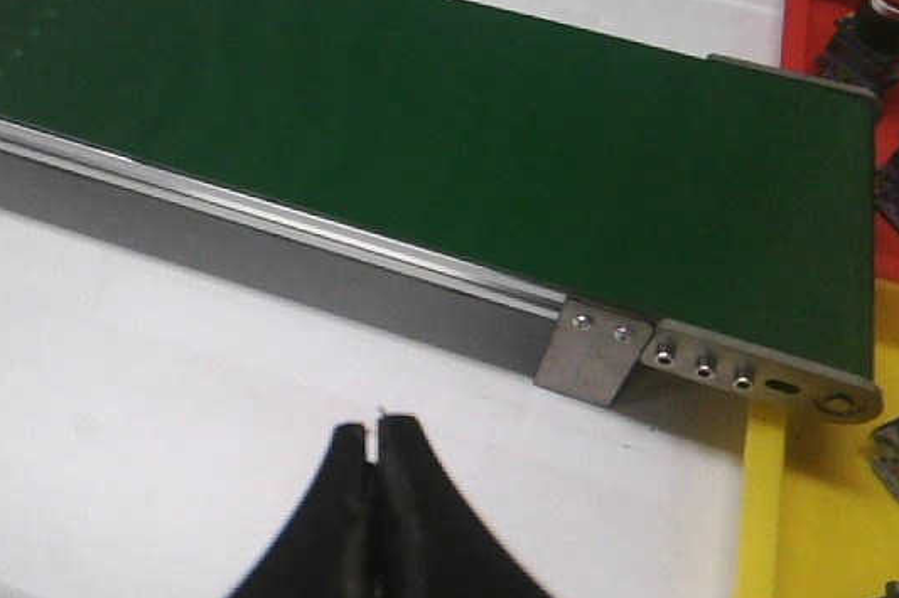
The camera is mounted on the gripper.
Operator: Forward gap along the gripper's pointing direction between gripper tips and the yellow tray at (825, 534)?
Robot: 6.9 inches or so.
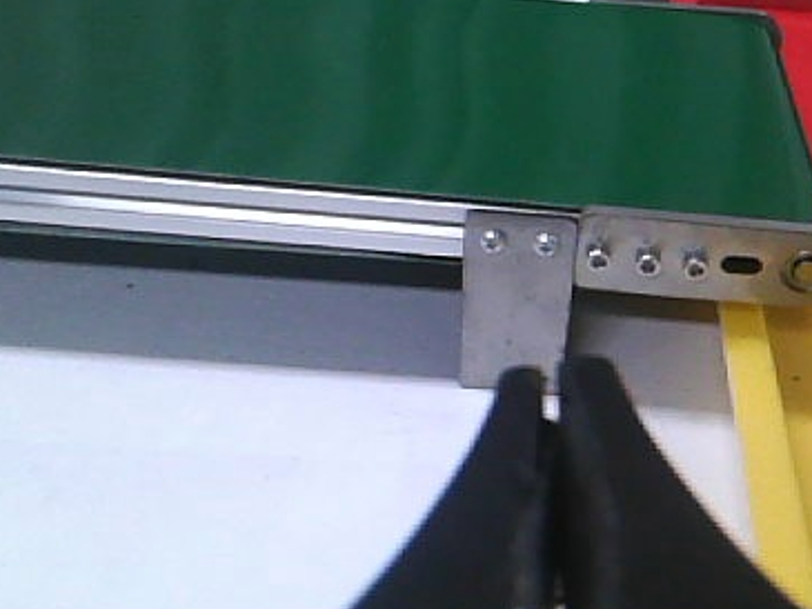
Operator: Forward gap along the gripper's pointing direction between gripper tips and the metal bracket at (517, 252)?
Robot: 7.7 inches or so.
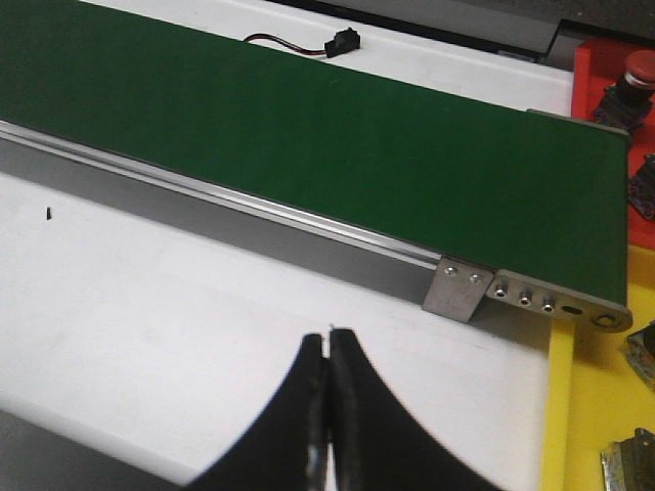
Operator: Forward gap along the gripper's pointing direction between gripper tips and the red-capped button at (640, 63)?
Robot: 13.4 inches or so.
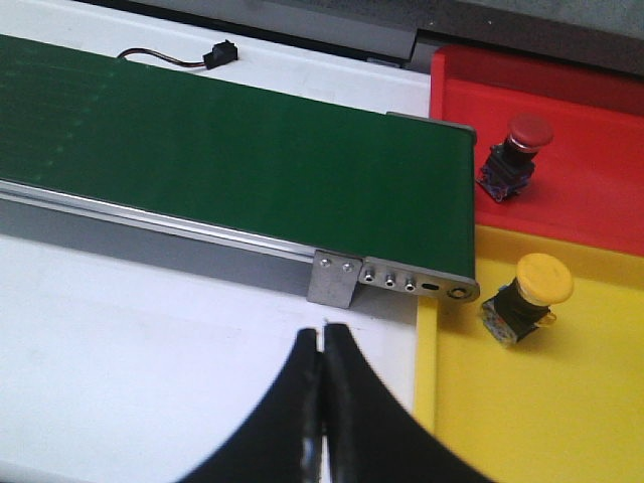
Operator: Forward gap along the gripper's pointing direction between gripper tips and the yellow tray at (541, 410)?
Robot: 7.4 inches or so.
